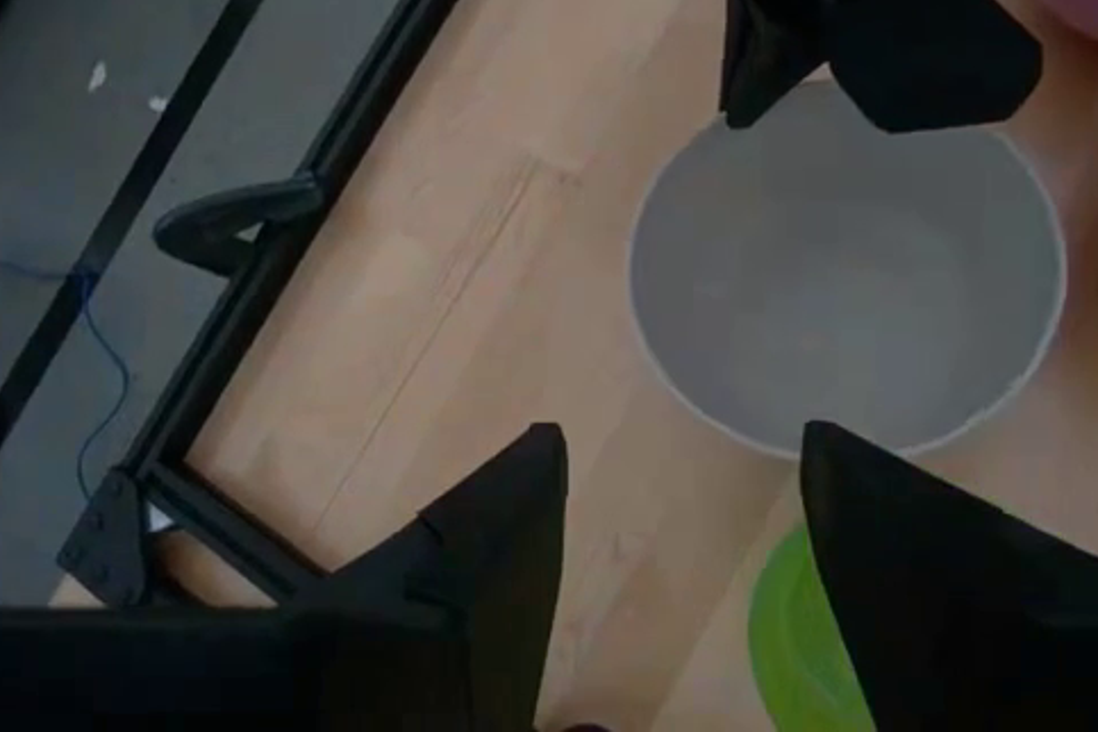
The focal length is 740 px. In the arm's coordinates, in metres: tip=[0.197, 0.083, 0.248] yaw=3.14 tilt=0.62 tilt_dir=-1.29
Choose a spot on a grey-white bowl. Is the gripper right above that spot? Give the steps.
Grey-white bowl: at (849, 289)
Where the gripper would land: (755, 498)
Error right in the picture ~ 0.051 m
Error up in the picture ~ 0.101 m
Picture right, in the arm's axes = (cos(yaw), sin(yaw)) = (cos(3.14), sin(3.14)) = (-1.000, 0.002)
Picture up, in the arm's axes = (-sin(yaw), cos(yaw)) = (-0.002, -1.000)
Move = error right * picture right + error up * picture up = 0.051 * (-1.000, 0.002) + 0.101 * (-0.002, -1.000) = (-0.051, -0.101) m
Goal = tip + move = (0.197, 0.083) + (-0.051, -0.101) = (0.146, -0.018) m
Distance to move = sqrt((-0.051)**2 + (-0.101)**2) = 0.113 m
Lined up (within 0.02 m)? 0.113 >= 0.02, so no
